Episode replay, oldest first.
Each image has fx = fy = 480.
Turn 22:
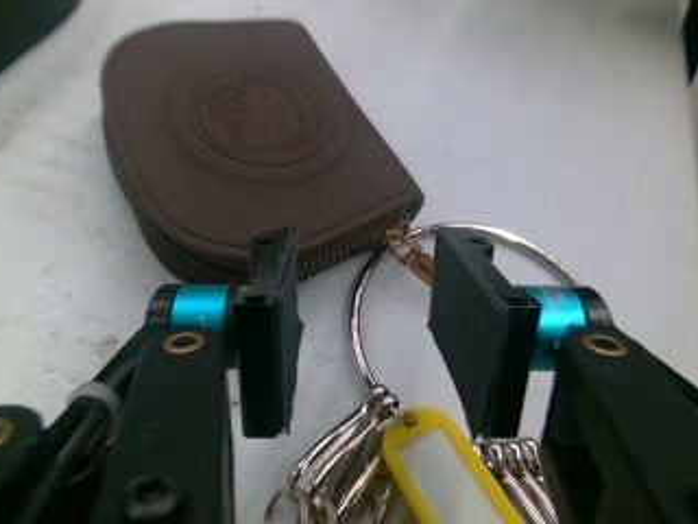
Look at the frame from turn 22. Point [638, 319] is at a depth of 173 millimeters.
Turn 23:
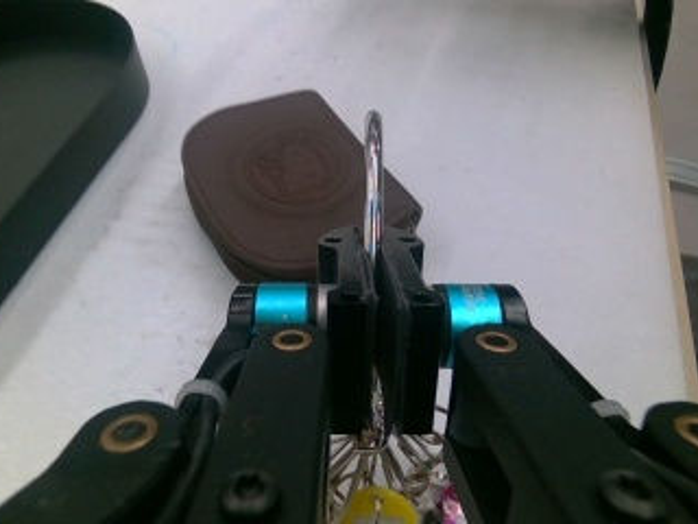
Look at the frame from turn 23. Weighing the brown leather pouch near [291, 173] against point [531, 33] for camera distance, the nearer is the brown leather pouch near [291, 173].
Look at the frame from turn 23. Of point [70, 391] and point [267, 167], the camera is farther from point [267, 167].
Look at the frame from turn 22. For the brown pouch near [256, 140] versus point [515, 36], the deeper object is point [515, 36].
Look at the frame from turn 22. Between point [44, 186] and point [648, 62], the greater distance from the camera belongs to point [648, 62].
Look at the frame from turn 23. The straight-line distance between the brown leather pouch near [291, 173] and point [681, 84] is 1475 millimeters.
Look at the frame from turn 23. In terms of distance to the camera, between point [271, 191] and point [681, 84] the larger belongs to point [681, 84].
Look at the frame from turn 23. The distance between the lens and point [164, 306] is 203 millimeters.
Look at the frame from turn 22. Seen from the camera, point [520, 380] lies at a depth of 81 millimeters.
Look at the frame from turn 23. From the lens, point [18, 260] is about 203 millimeters away.
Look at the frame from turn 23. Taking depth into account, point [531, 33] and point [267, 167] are 233 millimeters apart.
